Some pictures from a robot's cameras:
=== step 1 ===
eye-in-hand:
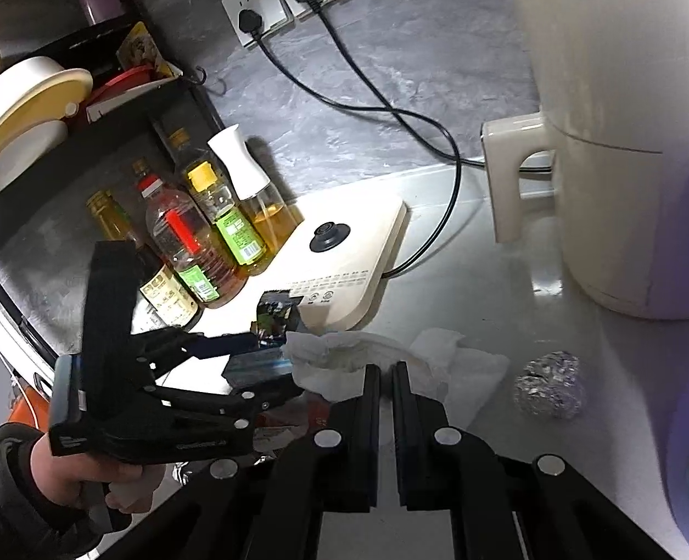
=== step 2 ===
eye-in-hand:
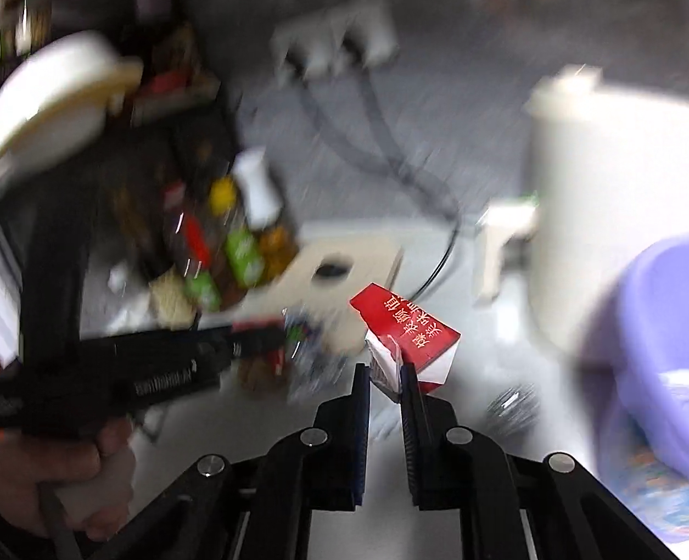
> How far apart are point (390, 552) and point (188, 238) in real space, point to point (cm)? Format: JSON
{"estimate_cm": 45.7}
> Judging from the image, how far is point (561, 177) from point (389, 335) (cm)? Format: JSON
{"estimate_cm": 18.0}
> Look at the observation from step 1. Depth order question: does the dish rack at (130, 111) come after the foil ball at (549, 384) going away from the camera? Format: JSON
{"estimate": true}
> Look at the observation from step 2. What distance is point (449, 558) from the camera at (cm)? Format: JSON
{"estimate_cm": 17.2}
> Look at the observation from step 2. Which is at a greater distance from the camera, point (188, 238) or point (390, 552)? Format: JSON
{"estimate": "point (188, 238)"}
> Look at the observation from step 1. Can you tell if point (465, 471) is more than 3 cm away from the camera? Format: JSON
{"estimate": true}
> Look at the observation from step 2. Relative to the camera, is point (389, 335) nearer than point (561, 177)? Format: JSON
{"estimate": true}
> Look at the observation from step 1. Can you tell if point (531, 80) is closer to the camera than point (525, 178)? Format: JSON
{"estimate": true}
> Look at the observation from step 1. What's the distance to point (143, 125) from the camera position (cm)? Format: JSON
{"estimate_cm": 48.5}
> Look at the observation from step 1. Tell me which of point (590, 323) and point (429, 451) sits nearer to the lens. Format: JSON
{"estimate": "point (429, 451)"}
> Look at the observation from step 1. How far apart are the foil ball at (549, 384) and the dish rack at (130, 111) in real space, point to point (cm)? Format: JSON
{"estimate_cm": 52.5}
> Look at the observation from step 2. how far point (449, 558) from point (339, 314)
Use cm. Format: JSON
{"estimate_cm": 29.0}
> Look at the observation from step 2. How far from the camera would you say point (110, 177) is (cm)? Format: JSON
{"estimate_cm": 45.0}
